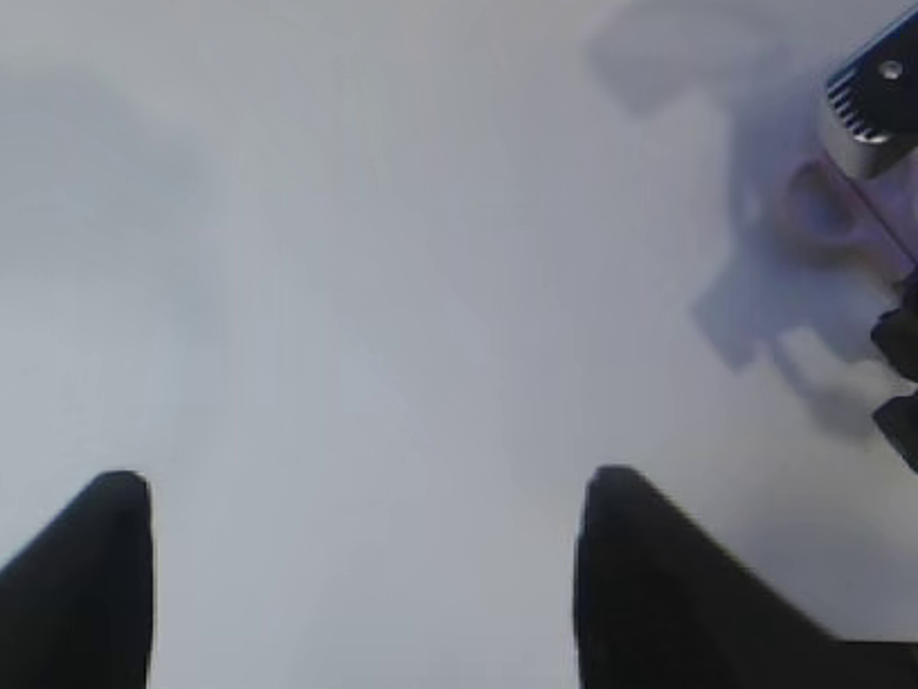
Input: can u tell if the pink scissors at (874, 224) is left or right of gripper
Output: Right
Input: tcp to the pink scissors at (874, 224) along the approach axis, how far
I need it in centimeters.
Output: Roughly 26.2 centimeters
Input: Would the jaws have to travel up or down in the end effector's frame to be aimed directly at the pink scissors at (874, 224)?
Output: Down
